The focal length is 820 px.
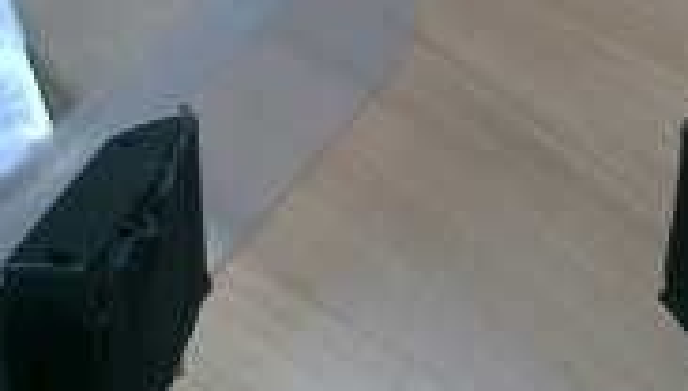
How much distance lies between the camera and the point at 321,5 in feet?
0.752

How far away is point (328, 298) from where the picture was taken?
0.762ft

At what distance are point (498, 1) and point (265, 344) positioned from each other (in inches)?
5.65

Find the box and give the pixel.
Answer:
(325, 46)

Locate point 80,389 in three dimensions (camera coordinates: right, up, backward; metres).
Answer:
(-0.023, -0.016, -0.073)

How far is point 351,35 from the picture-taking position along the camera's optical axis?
24.5 centimetres

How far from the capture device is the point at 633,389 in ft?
0.723

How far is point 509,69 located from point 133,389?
21.3cm

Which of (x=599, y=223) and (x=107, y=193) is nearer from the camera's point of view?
(x=107, y=193)

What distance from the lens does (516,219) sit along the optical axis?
24.3 cm

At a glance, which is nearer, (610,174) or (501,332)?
(501,332)

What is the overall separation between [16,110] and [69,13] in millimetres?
89

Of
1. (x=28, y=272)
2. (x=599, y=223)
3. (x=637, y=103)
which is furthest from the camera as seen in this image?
(x=637, y=103)

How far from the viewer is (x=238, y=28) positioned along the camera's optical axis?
15.6cm

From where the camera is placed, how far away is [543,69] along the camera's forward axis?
269 mm

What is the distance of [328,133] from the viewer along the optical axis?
0.254m

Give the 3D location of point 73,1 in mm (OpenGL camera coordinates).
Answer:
(-94, 68, -281)

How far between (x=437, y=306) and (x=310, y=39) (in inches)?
3.30
